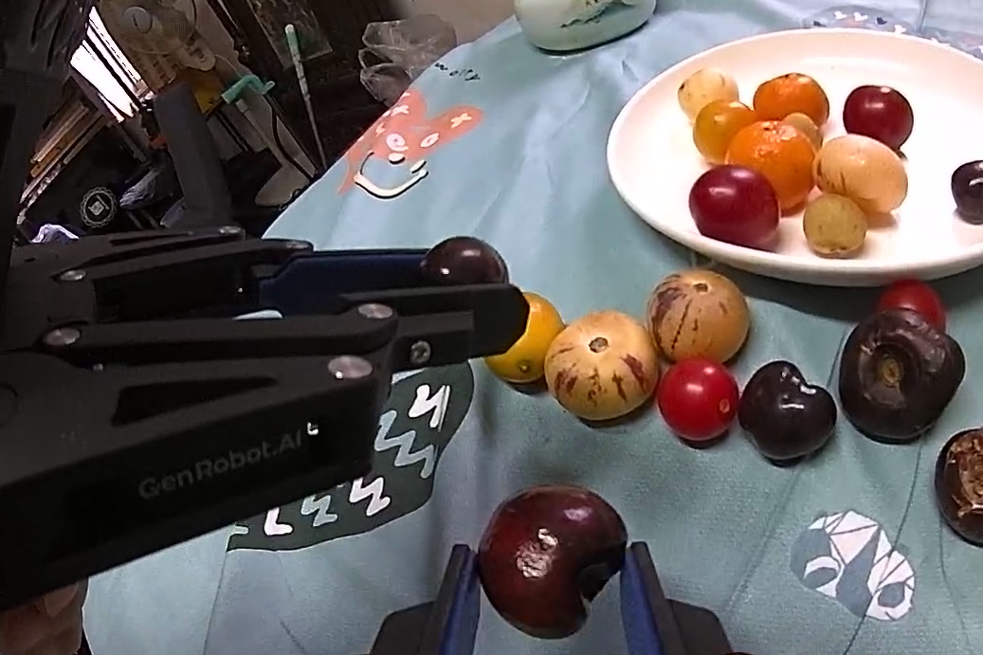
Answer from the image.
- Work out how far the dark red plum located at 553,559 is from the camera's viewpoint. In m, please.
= 0.121
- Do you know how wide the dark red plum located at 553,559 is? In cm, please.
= 2.9
